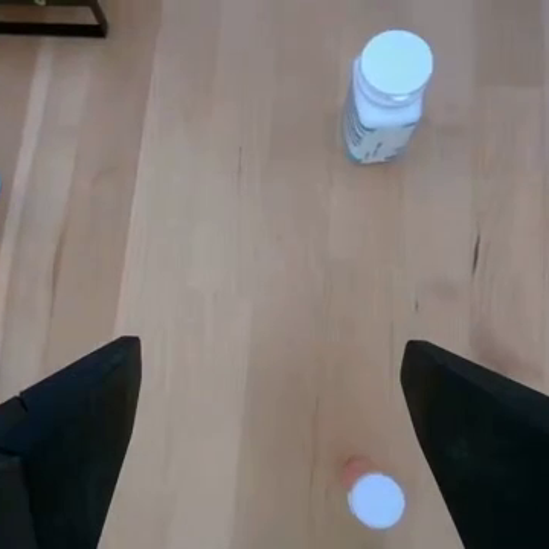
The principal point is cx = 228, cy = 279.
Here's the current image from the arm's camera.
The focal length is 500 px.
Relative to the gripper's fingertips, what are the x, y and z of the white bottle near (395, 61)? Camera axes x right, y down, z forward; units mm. [81, -138, 159]
